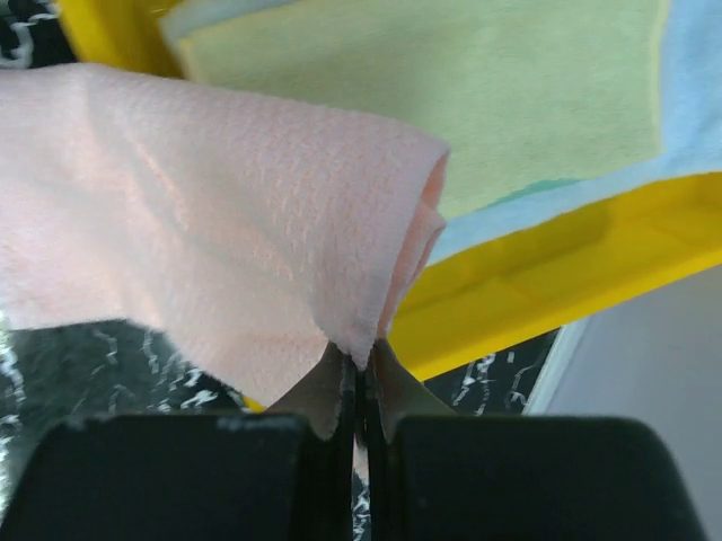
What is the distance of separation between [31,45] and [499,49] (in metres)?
0.225

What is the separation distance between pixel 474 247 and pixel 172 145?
210mm

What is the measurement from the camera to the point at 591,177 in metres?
0.256

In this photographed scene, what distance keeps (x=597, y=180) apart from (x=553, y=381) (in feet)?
0.602

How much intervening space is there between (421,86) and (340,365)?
0.158 metres

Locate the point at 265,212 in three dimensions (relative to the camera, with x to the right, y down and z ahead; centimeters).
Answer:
(-3.0, -1.9, 13.4)

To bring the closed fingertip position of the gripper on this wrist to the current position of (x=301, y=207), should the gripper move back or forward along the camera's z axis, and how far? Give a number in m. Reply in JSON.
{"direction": "back", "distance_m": 0.026}

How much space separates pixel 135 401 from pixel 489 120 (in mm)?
279

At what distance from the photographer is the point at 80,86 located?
0.154 meters

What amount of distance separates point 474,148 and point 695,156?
0.182 meters

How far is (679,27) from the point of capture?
0.262 meters

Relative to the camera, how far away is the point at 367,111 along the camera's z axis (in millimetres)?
210

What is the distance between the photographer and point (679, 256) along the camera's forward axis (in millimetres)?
292

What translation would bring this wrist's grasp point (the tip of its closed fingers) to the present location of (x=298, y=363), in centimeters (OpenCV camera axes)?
(-2.3, 1.3, 1.2)

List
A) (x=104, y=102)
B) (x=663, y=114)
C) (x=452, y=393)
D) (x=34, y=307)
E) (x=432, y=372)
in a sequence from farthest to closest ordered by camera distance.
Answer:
(x=452, y=393) > (x=663, y=114) > (x=432, y=372) > (x=34, y=307) > (x=104, y=102)

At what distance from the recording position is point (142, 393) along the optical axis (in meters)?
0.291

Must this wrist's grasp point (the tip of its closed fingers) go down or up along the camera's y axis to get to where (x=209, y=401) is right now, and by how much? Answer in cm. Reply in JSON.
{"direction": "down", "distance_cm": 6.9}

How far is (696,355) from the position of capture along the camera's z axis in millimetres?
333

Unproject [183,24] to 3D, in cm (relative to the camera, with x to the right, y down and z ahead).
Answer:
(-7.8, -10.7, 18.7)

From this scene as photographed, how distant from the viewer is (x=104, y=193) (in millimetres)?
177

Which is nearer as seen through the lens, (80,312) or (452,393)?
(80,312)

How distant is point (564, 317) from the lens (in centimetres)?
27.5

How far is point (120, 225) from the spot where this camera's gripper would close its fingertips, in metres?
0.113

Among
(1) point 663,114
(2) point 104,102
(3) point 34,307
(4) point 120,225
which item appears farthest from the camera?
(1) point 663,114

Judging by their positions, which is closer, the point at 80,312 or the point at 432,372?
the point at 80,312

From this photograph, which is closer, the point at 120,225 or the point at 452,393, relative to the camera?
the point at 120,225

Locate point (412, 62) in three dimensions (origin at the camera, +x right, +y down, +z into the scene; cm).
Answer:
(2.2, -9.9, 20.5)
